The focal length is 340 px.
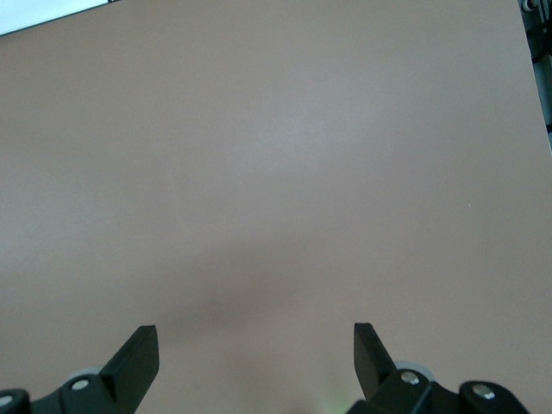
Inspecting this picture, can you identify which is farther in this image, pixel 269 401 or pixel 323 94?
pixel 269 401

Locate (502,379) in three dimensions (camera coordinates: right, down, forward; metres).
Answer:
(0.480, 0.367, 0.707)

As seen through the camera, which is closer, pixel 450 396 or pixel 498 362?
pixel 450 396

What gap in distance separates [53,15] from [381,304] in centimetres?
86.0

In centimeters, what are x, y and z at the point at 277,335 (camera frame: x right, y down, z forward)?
(-0.2, 26.6, 69.4)

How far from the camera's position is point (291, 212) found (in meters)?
0.671

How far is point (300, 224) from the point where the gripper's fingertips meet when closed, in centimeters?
51.3

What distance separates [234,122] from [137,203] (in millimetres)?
252

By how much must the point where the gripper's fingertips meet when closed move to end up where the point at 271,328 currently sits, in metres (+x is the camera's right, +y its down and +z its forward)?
(-0.003, 0.189, 0.529)

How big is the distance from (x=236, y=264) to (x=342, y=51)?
0.469m

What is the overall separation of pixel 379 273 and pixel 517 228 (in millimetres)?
299

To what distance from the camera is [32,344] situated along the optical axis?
690 millimetres

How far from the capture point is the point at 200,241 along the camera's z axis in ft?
2.214

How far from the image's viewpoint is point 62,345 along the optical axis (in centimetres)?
69.0

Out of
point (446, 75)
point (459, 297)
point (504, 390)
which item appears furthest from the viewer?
point (459, 297)

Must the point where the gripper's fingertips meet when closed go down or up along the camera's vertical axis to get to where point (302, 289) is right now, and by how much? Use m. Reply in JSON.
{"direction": "down", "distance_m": 0.107}

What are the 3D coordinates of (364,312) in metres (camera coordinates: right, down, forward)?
(0.179, 0.217, 0.691)

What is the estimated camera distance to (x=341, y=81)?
2.125ft

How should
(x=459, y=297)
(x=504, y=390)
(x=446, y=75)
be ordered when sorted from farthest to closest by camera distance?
(x=459, y=297)
(x=446, y=75)
(x=504, y=390)

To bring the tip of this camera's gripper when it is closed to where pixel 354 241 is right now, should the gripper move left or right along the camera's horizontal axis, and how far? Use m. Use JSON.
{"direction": "right", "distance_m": 0.167}

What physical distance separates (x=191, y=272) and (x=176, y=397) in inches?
10.77

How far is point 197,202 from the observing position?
667 mm

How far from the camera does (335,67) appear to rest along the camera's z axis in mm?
645

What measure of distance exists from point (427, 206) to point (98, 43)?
721 mm

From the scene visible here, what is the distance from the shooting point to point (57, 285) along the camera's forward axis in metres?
0.679

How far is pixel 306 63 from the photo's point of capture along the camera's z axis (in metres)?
0.644
